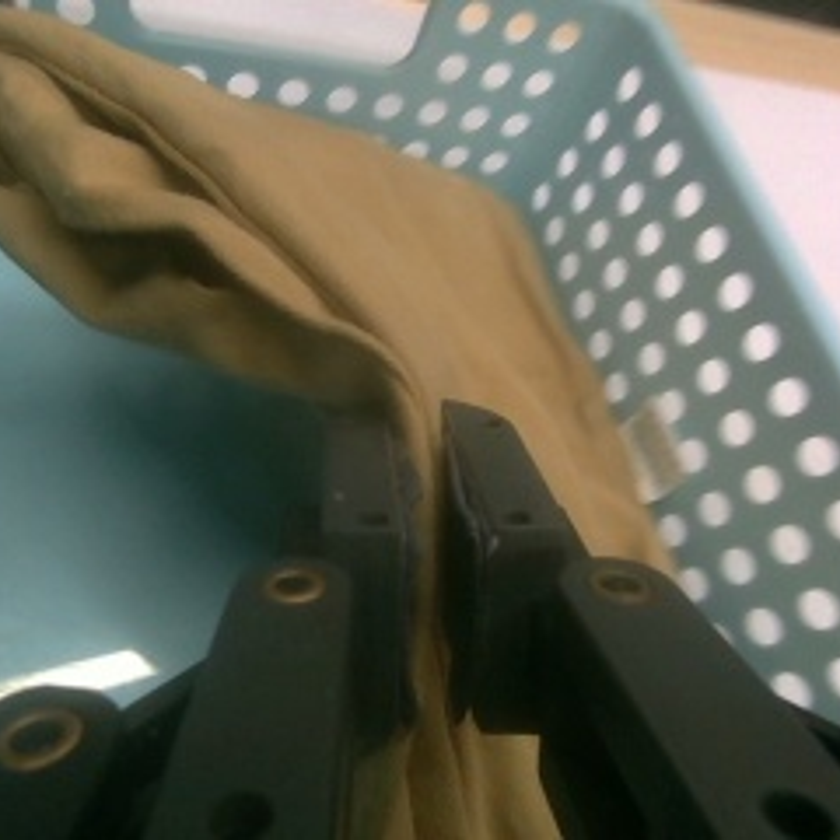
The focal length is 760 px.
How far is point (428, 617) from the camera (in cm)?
8.9
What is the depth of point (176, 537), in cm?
18.7
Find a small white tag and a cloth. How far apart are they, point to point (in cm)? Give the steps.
Small white tag: at (645, 428), depth ≈ 21.3 cm
Cloth: at (222, 225), depth ≈ 10.5 cm
Difference in the image plane ≈ 10.6 cm
Depth difference = 21.3 - 10.5 = 10.8 cm
Distance = √(difference in the image plane² + depth difference²) = √(10.6² + 10.8²) = 15.1 cm
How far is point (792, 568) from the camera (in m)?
0.173
